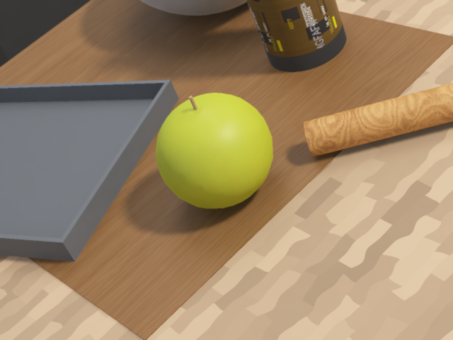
**Question:** Checking: how far is point column 56, row 125 from my camera right now?
**Answer:** 77.3 centimeters.

**Question:** So how far is point column 56, row 125 from point column 364, row 133?
**Answer:** 28.9 centimeters.

**Question:** Point column 363, row 119 closer than 45 centimeters to the lens?
**Answer:** No.

